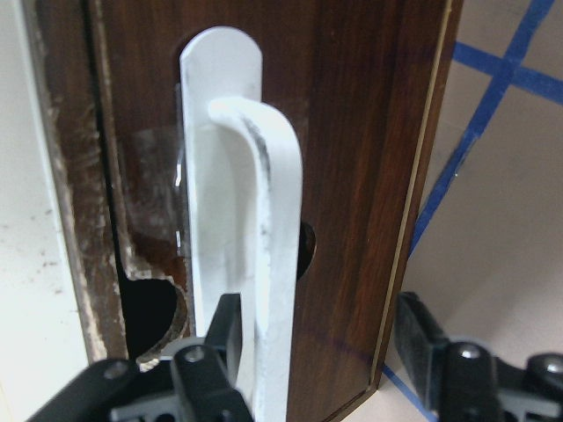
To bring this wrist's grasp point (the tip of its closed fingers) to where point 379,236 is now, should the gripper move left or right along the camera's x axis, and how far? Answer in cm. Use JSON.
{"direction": "right", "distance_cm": 4.4}

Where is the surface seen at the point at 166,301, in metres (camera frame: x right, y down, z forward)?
(-0.049, 0.037, 0.165)

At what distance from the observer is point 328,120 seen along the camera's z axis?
7.19 inches

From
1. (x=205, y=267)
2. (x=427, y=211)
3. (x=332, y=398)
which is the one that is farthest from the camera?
(x=332, y=398)

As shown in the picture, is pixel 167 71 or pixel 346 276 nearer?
pixel 167 71

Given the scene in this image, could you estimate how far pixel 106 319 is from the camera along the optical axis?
0.145 m

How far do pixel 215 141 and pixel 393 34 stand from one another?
111mm

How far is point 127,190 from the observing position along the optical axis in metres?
0.128

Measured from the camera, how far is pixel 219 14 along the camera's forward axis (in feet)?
0.419

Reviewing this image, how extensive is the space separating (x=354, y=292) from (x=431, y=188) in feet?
0.267

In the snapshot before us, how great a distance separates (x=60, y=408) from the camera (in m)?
0.086

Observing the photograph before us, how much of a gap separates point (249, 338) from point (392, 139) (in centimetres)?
12.7

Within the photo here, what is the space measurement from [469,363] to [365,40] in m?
0.138

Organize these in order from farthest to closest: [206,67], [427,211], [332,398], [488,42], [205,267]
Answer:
1. [332,398]
2. [427,211]
3. [488,42]
4. [205,267]
5. [206,67]

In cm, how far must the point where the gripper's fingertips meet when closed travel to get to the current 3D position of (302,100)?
8.3

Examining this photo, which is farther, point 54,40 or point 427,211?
point 427,211

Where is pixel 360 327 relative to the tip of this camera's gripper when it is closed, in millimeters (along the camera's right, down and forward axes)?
(37, 42, 120)

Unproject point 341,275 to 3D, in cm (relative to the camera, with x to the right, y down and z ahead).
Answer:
(3.1, 3.9, 24.0)

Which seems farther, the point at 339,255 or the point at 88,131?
the point at 339,255

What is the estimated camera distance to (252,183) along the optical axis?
0.486 feet

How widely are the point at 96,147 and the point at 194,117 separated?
3.0cm

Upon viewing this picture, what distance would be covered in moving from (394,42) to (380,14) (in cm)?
1.8

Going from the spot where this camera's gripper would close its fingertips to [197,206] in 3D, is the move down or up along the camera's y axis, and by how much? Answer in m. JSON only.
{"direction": "up", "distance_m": 0.040}

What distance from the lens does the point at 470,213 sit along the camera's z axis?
0.800ft

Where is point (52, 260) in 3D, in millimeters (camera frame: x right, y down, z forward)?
(-76, 16, 132)

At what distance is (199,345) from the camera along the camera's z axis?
0.358 feet

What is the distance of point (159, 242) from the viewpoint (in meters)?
0.141
